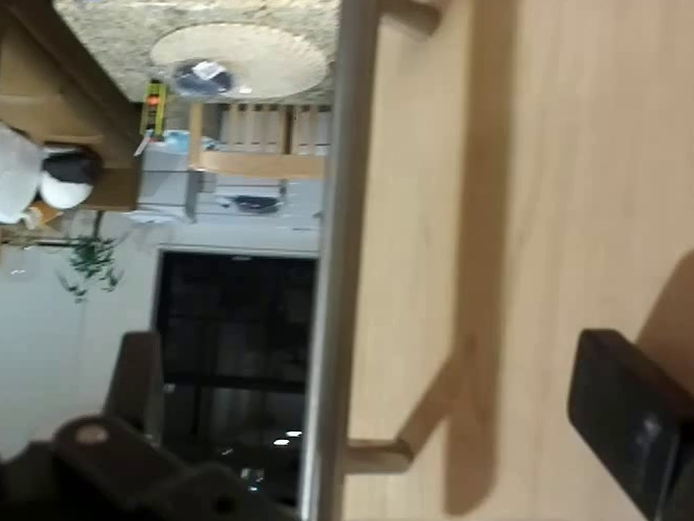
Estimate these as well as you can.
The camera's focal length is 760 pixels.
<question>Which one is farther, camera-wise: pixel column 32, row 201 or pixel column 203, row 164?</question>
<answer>pixel column 32, row 201</answer>
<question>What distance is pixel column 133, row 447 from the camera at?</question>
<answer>about 0.11 meters</answer>
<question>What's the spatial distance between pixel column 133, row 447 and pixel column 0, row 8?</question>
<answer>about 3.11 meters</answer>
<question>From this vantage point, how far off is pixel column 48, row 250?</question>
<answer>about 5.19 meters</answer>
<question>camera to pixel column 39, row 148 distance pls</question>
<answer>about 4.17 meters</answer>
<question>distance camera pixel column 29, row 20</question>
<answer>about 2.99 meters</answer>
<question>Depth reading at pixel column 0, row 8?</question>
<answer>about 2.76 meters</answer>
